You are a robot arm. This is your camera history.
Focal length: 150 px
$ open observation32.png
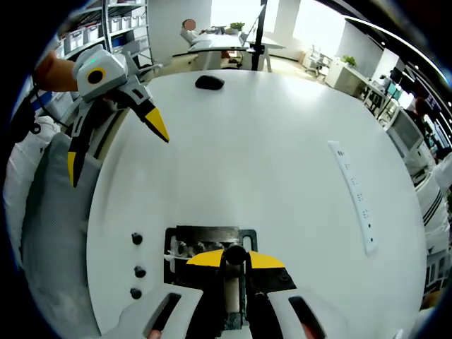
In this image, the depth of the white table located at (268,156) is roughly 29.2 centimetres.
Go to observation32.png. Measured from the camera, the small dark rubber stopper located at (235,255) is 11.7 centimetres away.
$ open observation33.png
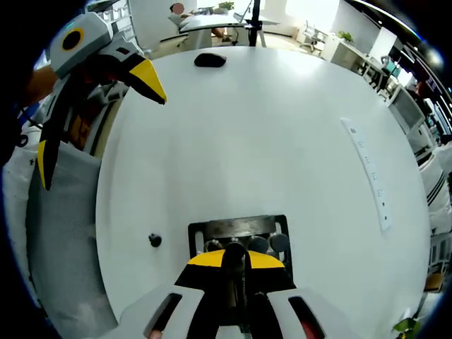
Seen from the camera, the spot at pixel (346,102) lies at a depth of 33.0 centimetres.
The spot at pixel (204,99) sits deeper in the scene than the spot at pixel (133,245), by 10.4 centimetres.
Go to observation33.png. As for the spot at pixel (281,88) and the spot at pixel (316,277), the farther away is the spot at pixel (281,88).
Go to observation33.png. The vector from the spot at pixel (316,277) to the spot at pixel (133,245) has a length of 29.1 centimetres.
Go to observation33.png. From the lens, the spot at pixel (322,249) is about 18.9 centimetres away.
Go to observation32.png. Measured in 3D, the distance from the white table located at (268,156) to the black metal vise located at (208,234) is 19.4 centimetres.
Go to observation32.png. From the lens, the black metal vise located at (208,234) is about 17.2 centimetres away.
